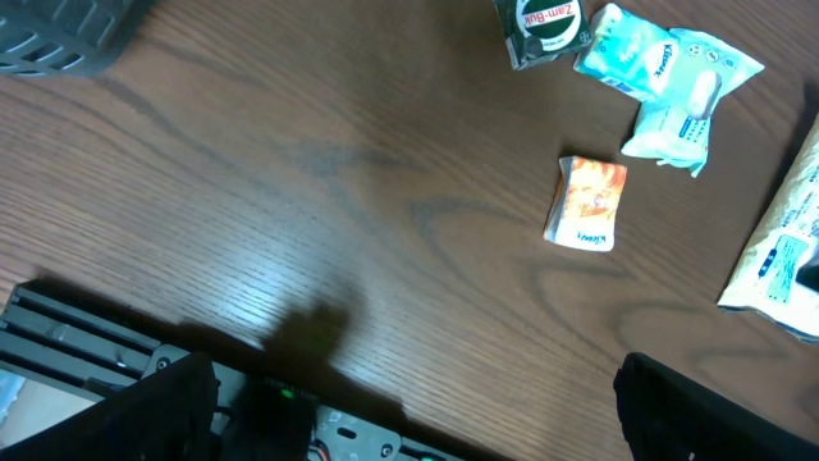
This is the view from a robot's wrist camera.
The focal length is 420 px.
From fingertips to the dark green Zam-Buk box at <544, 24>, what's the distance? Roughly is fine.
About 13 in.

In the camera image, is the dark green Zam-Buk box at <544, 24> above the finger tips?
Yes.

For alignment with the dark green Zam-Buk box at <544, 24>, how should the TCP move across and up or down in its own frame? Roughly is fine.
Right 4 in / up 3 in.

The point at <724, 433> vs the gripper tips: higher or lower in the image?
Lower.

